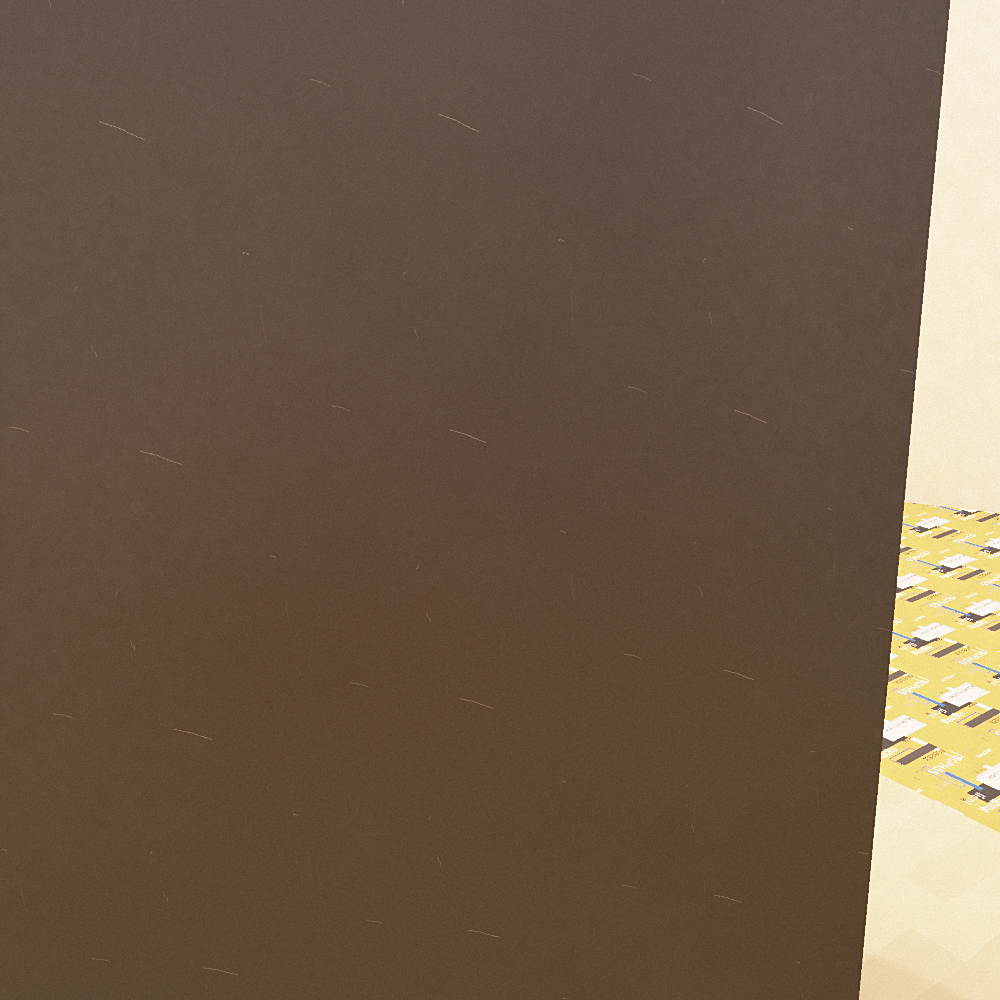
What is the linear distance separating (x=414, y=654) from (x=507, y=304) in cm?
9.9

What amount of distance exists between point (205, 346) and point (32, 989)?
0.629 feet

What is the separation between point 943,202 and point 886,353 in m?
2.866

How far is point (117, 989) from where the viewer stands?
1.104ft

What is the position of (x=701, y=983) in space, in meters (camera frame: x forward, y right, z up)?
(0.376, 0.065, -0.155)

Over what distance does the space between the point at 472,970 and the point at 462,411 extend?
176 mm

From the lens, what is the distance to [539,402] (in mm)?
306

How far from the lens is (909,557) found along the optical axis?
2.782 m

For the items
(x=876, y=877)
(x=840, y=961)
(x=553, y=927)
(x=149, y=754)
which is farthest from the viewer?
(x=876, y=877)

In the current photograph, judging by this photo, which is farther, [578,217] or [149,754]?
[149,754]

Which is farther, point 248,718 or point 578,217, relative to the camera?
point 248,718

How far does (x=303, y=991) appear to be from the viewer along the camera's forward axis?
348 mm

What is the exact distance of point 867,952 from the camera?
0.542 meters

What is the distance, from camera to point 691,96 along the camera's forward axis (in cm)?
28.9

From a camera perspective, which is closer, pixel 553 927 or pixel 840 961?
pixel 553 927

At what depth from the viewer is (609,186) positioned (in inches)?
11.51

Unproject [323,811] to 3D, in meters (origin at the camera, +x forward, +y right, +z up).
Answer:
(0.331, -0.050, -0.088)

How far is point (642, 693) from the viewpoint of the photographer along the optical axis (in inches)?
13.34

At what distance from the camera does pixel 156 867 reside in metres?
0.327

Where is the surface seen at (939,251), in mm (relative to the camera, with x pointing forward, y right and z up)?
(2950, 1109, 627)

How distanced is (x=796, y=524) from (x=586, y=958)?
0.495ft

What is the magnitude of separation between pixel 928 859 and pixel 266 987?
1.293 ft

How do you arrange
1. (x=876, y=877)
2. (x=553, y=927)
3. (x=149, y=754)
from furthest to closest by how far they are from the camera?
(x=876, y=877) → (x=553, y=927) → (x=149, y=754)
